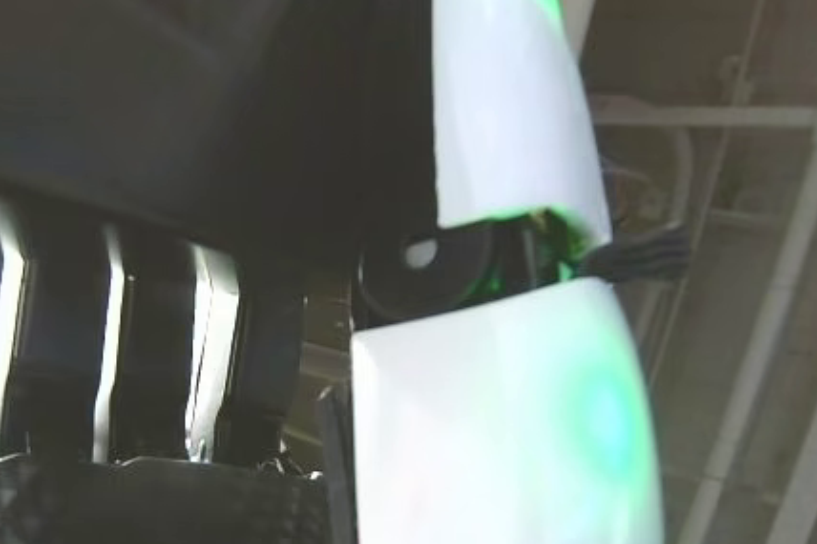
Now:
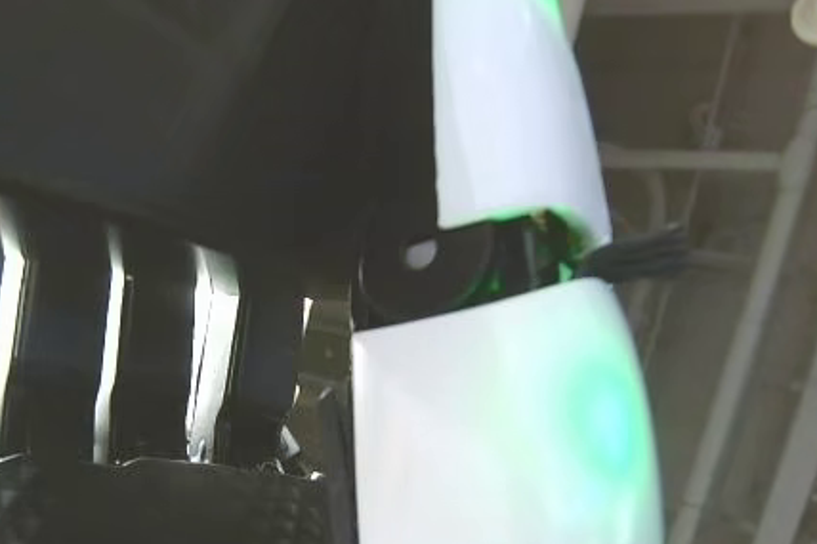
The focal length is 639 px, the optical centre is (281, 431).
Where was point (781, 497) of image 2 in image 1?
[807, 468]
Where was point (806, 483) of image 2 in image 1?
out of view
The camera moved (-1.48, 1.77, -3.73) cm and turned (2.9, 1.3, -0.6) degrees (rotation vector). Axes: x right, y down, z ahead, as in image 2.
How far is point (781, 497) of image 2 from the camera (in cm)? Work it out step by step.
Match in image 1: (807, 468)
Lens distortion: too large to triangulate
Depth by eye ≈ 206.7 cm
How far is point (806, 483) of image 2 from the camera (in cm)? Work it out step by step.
Match in image 1: out of view, so can't triangulate
Depth by eye ≈ 204.2 cm
